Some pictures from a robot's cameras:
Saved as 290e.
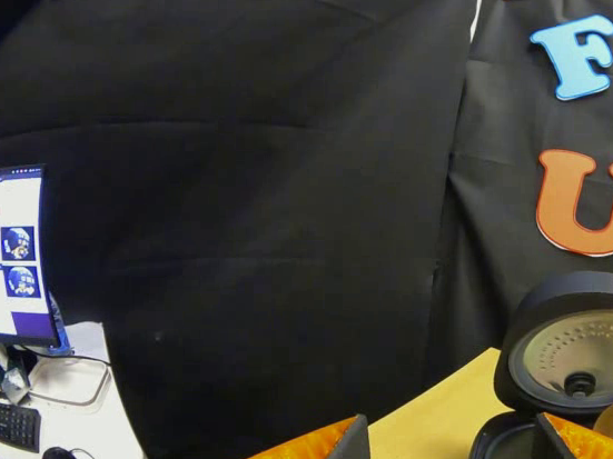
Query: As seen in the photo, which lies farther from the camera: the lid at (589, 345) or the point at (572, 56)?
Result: The point at (572, 56) is farther.
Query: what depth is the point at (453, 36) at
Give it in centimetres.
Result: Approximately 90.8 cm.
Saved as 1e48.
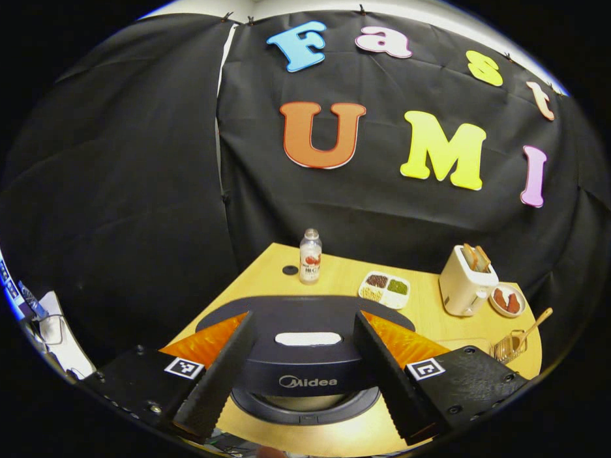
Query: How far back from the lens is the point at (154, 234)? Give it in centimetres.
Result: 62.9 cm or so.
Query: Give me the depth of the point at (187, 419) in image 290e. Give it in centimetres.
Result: About 75.1 cm.
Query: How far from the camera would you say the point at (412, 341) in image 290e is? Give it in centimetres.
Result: Maybe 105.1 cm.
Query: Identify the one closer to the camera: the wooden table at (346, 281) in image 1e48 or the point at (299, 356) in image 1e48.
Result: The point at (299, 356) in image 1e48, it seems.
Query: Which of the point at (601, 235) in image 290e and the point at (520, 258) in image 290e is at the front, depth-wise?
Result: Should be the point at (601, 235) in image 290e.
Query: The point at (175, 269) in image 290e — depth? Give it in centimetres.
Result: Estimated at 72.1 cm.
